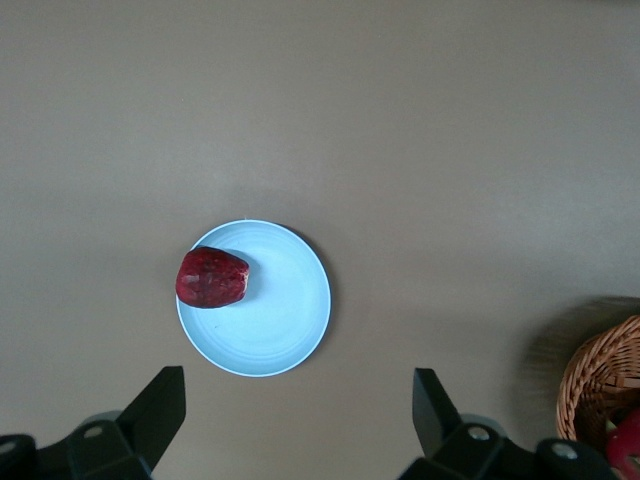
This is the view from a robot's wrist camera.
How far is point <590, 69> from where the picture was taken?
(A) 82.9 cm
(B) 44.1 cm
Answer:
B
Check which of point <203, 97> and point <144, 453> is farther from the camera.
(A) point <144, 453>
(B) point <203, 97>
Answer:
B
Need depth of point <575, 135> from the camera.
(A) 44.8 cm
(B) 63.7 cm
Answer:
A
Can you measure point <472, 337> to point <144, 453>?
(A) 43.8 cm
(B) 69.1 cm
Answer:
A
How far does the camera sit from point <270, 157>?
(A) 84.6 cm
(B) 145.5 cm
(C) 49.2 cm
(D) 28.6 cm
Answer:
C
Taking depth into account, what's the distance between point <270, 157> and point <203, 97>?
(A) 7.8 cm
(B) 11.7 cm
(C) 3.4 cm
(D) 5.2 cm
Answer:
B
